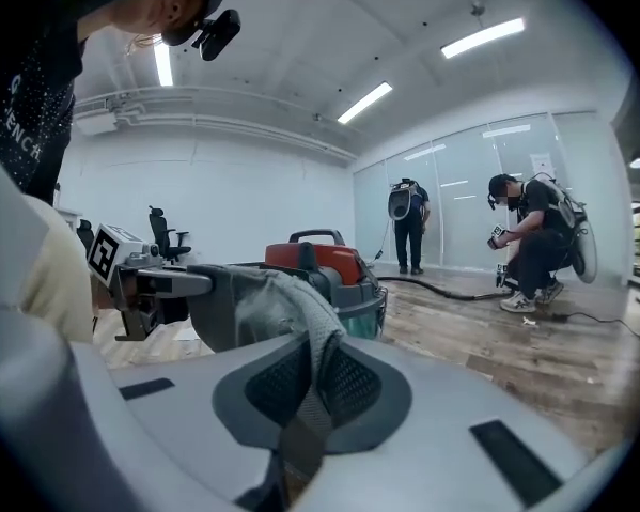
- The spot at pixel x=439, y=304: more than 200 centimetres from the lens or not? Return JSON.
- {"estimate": false}
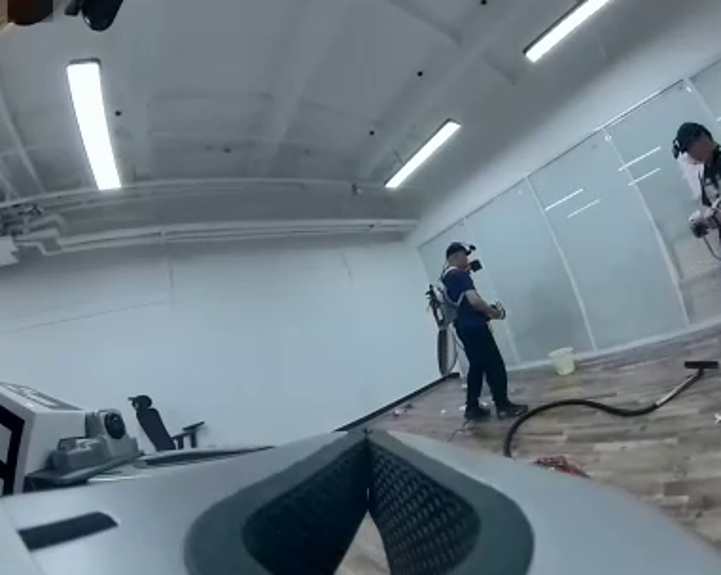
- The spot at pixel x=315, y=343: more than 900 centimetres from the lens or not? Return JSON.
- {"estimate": false}
